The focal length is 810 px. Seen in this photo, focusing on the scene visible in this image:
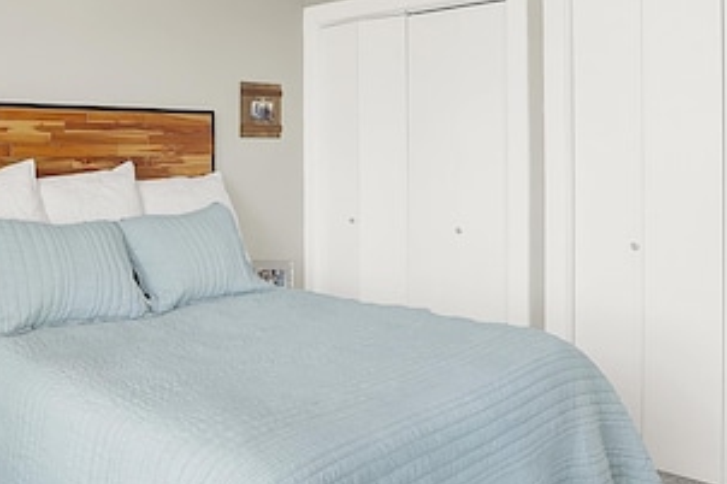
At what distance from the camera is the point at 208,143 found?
390 centimetres

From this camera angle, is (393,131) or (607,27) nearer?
(607,27)

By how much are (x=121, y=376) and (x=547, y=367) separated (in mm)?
1143

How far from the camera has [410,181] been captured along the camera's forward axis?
4093mm

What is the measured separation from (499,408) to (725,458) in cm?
164

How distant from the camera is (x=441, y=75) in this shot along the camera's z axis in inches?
154

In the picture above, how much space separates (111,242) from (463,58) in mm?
1903

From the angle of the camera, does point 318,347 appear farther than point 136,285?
No

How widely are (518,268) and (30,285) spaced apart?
6.93 ft

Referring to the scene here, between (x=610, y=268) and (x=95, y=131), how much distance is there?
225 centimetres

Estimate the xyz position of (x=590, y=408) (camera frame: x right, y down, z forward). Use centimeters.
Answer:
(62, 45, 236)

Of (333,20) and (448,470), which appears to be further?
(333,20)

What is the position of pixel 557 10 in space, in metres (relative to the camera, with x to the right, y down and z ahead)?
(0.81, -0.99, 3.45)

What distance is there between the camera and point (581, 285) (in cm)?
358

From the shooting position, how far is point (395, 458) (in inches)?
69.3

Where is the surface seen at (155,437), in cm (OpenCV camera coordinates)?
(-44, 41, 170)

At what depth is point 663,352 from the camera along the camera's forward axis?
3390 millimetres

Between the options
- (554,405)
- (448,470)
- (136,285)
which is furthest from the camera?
(136,285)

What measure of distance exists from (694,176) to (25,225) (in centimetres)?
250

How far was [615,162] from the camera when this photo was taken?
3.42m

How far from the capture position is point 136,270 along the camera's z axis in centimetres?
296

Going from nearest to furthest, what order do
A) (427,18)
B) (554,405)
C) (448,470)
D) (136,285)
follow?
1. (448,470)
2. (554,405)
3. (136,285)
4. (427,18)

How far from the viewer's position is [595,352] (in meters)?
3.56
